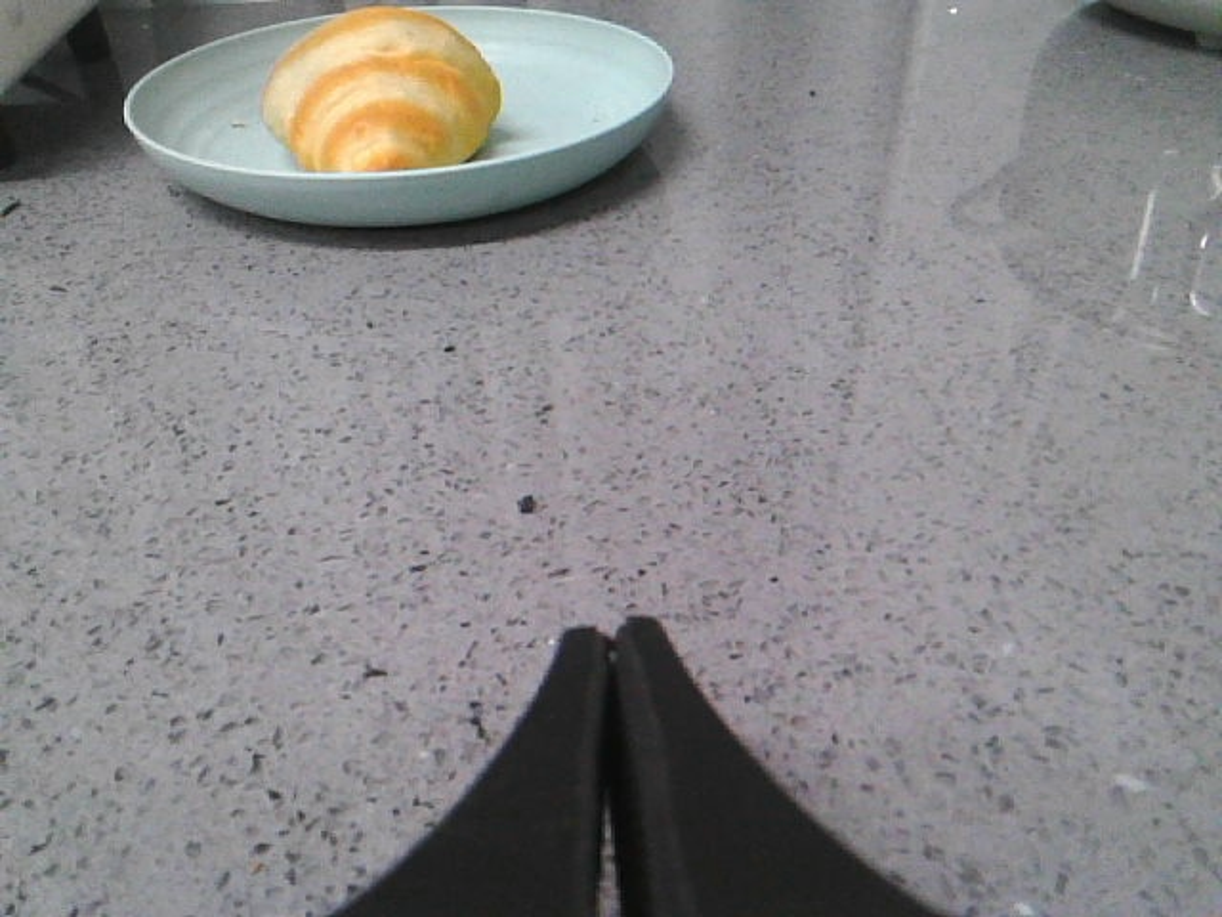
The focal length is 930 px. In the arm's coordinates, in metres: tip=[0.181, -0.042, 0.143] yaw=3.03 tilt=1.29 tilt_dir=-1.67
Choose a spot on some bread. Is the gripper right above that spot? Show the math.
Bread: at (382, 90)
Where the gripper would land: (640, 862)
Gap right in the image ≈ -0.075 m
Gap up in the image ≈ 0.247 m
Image right, in the arm's axes = (cos(yaw), sin(yaw)) = (cos(3.03), sin(3.03)) = (-0.994, 0.111)
Image up, in the arm's axes = (-sin(yaw), cos(yaw)) = (-0.111, -0.994)
Move = gap right × image right + gap up × image up = -0.075 × (-0.994, 0.111) + 0.247 × (-0.111, -0.994) = (0.047, -0.254) m
New position = tip + move = (0.181, -0.042) + (0.047, -0.254) = (0.228, -0.296) m
Distance to move = √(0.047² + (-0.254)²) = 0.258 m
Lined up (within 0.02 m)? 0.258 ≥ 0.02, so no
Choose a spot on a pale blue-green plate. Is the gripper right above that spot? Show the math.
Pale blue-green plate: at (575, 98)
Where the gripper would land: (640, 862)
Gap right in the image ≈ -0.014 m
Gap up in the image ≈ 0.334 m
Image right, in the arm's axes = (cos(yaw), sin(yaw)) = (cos(3.03), sin(3.03)) = (-0.994, 0.111)
Image up, in the arm's axes = (-sin(yaw), cos(yaw)) = (-0.111, -0.994)
Move = gap right × image right + gap up × image up = -0.014 × (-0.994, 0.111) + 0.334 × (-0.111, -0.994) = (-0.023, -0.334) m
New position = tip + move = (0.181, -0.042) + (-0.023, -0.334) = (0.158, -0.376) m
Distance to move = √((-0.023)² + (-0.334)²) = 0.335 m
Lined up (within 0.02 m)? 0.335 ≥ 0.02, so no
